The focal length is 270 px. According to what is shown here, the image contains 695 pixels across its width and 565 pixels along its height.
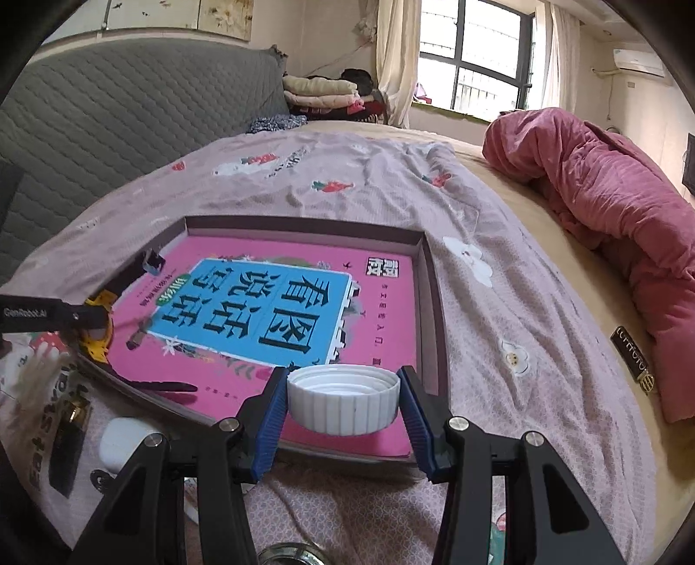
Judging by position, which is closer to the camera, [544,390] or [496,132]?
[544,390]

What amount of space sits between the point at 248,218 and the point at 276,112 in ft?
4.983

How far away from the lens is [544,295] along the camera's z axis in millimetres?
229

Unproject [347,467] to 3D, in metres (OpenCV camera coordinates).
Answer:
(0.001, 0.077, 0.108)

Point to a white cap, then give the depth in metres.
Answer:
(343, 402), 0.089 metres

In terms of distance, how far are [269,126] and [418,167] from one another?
3.140ft

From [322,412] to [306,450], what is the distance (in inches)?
1.06

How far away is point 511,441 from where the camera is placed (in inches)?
2.61

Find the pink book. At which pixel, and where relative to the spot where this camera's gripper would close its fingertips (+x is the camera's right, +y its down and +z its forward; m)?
[382, 304], offset (0.030, -0.036, 0.089)

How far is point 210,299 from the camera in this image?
0.704ft

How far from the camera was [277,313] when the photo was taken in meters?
0.205

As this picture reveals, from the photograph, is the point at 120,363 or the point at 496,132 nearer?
the point at 120,363

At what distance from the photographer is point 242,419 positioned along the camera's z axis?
0.077 meters

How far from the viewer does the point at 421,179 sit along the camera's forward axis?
49.2 cm

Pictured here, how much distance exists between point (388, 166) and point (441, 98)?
307.2 centimetres

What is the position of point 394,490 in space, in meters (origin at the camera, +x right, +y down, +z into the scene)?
(0.027, 0.100, 0.117)

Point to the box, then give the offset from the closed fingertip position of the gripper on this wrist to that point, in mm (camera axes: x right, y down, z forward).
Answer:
(430,278), offset (69, -57, 81)

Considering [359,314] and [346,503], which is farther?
[359,314]

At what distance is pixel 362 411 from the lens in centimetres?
9.0

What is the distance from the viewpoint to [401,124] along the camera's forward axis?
1.983m
